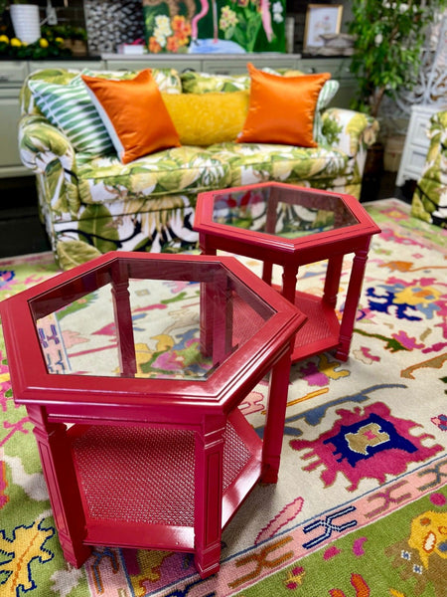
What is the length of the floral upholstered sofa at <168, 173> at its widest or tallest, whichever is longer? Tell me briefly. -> Approximately 1.85 m.
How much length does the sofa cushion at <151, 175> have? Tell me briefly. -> I make the sofa cushion at <151, 175> about 0.79 m.
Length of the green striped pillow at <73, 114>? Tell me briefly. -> It's about 0.54 m long.
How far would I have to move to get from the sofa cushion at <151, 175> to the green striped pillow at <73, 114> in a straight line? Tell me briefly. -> They're about 0.52 m apart.
